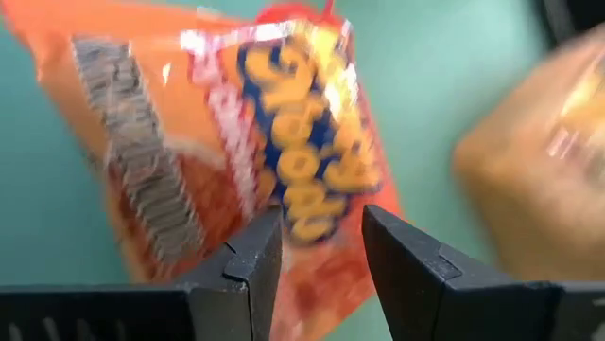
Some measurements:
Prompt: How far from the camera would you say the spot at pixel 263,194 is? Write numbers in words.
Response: ninety-eight millimetres

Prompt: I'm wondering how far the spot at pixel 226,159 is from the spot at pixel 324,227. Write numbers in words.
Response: forty-one millimetres

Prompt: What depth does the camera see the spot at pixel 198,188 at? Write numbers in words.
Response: ninety millimetres

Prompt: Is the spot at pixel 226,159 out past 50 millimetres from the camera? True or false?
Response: true

